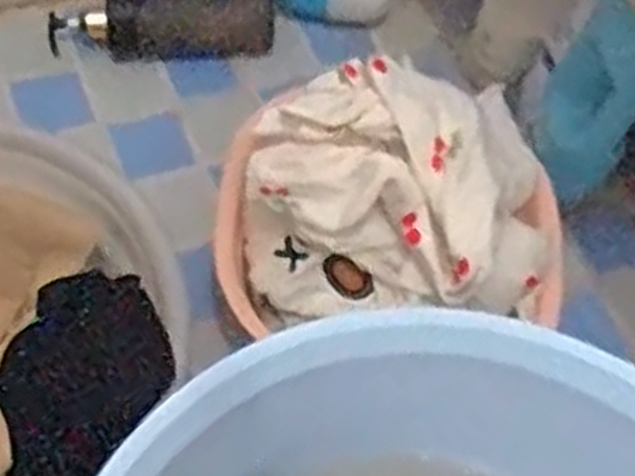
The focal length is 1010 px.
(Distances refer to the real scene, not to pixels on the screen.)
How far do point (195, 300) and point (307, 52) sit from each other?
307 millimetres

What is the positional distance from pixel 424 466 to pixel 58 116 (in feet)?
1.686

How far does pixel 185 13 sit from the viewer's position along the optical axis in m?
1.009

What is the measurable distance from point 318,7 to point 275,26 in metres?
0.050

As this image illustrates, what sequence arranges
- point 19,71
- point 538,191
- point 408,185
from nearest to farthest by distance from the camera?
point 408,185
point 538,191
point 19,71

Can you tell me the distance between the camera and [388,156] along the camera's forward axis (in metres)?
0.724

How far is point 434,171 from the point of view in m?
0.731

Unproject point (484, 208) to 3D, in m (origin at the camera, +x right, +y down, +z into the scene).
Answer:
(0.116, -0.021, 0.716)

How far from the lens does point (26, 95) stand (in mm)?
951

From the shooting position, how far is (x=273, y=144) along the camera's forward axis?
0.752m

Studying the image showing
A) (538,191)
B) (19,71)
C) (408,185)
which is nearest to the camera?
(408,185)

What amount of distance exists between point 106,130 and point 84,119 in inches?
0.96

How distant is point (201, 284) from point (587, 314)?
1.249ft

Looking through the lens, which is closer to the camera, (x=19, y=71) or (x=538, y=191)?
(x=538, y=191)

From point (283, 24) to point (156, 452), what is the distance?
2.024ft

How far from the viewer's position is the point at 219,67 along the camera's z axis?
0.998 meters

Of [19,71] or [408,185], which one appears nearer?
[408,185]

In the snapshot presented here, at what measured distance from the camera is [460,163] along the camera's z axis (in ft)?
2.379

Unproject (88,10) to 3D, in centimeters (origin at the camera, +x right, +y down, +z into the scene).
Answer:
(-22.7, -22.5, 97.5)

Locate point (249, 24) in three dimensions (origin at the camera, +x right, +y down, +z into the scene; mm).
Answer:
(-70, -217, 1015)

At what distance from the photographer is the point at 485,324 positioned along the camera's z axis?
0.558 m

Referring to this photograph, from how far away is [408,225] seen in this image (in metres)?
0.732
